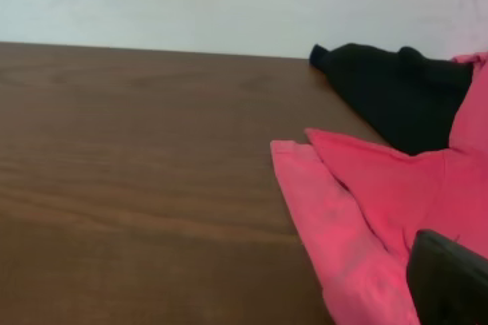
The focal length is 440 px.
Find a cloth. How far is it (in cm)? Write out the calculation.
Position in the image: (404, 90)
Opposite edges: (328, 78), (455, 113)
Size in pixels = sqrt((455 - 328)^2 + (113 - 78)^2) = 132 px
True size: about 14.5 cm
Depth = focal length * true size / size in pixels = 440 * 14.5 / 132 = 48.3 cm
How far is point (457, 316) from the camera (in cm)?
7.7
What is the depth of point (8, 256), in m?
0.309
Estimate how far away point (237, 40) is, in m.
0.605
